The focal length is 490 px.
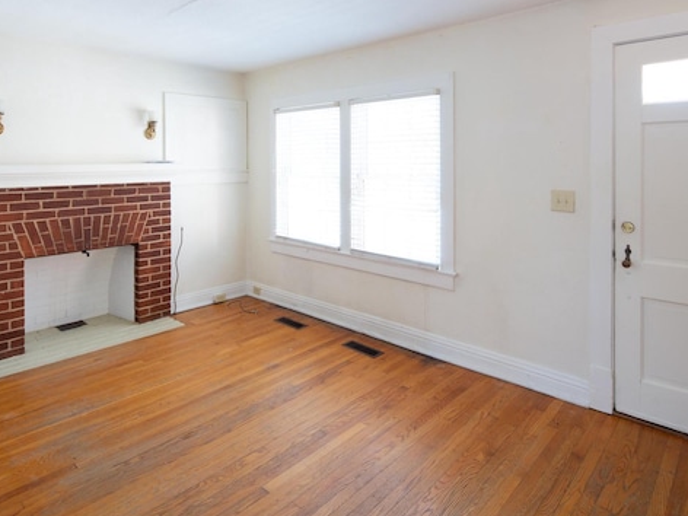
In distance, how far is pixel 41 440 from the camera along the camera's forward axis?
2.58m

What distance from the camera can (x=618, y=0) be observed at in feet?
8.68

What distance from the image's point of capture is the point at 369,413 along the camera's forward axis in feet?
9.48

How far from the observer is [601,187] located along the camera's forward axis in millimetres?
2772

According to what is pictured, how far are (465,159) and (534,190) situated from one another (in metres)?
0.52

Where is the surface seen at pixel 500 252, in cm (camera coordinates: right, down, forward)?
(104, -3, 326)

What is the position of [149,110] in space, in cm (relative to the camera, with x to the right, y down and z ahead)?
(-174, -132, 437)

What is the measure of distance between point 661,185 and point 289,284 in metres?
3.26

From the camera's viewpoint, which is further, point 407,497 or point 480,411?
point 480,411

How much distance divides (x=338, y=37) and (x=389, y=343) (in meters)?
2.39

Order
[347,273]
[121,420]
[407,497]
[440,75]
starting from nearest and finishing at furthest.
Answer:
[407,497], [121,420], [440,75], [347,273]

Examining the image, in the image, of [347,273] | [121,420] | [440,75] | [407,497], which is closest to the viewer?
[407,497]

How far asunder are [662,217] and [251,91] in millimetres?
3920

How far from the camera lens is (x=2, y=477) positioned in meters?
2.28

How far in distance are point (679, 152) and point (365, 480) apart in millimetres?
2265

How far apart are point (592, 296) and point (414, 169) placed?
1492 millimetres

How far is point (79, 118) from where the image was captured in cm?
397

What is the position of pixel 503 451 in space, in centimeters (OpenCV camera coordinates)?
(80, 97, 249)

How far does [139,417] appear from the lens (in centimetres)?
283

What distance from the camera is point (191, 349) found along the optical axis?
152 inches

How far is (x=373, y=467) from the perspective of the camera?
238cm

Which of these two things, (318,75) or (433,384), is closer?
(433,384)

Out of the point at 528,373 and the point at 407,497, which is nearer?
the point at 407,497
